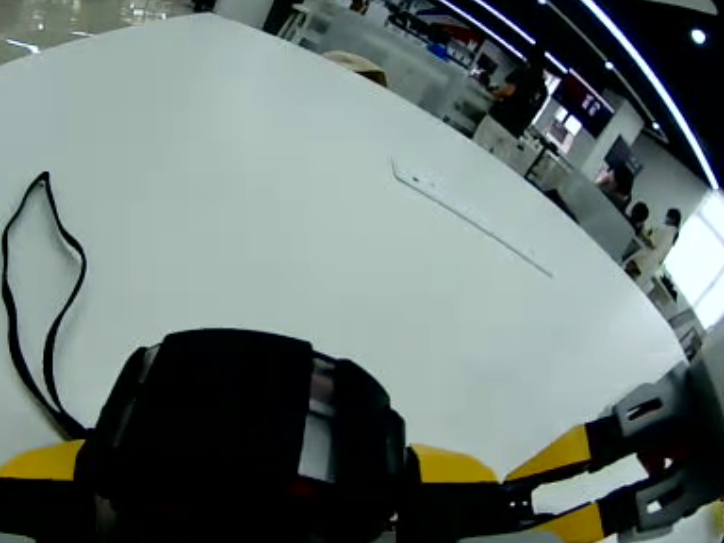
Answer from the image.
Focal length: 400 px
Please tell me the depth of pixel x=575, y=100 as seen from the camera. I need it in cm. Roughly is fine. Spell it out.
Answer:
Three hundred fifteen centimetres
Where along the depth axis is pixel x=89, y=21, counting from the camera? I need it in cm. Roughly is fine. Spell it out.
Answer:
Two hundred thirty-five centimetres
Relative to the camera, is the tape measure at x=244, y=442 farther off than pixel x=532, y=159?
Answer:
No
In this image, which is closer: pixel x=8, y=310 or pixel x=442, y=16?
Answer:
Pixel x=8, y=310
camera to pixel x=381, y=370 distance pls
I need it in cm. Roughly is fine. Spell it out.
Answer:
Twenty-three centimetres
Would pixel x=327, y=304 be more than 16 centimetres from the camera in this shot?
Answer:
Yes
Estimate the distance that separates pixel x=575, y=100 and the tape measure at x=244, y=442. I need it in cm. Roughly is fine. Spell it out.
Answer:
Four hundred eight centimetres
